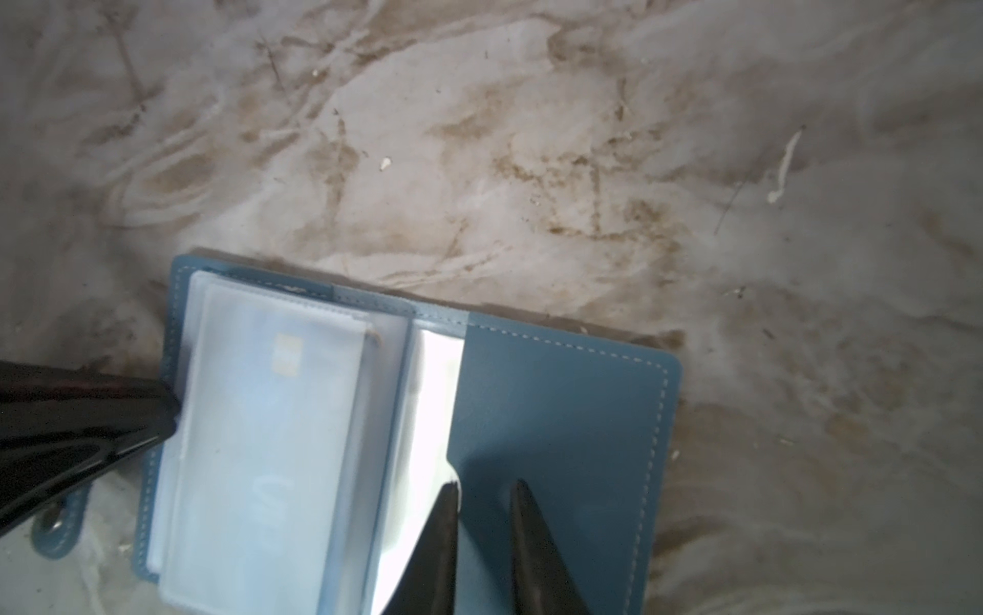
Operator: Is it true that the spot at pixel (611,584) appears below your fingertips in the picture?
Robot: Yes.
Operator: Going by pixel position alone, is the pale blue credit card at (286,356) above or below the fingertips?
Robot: The pale blue credit card at (286,356) appears above the fingertips in the camera image.
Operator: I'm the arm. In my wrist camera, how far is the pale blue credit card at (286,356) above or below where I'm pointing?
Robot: Around 0.029 m up, I think.
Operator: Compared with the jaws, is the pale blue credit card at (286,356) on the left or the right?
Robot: The answer is left.
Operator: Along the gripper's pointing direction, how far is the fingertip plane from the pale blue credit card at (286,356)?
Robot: Around 0.022 m forward.
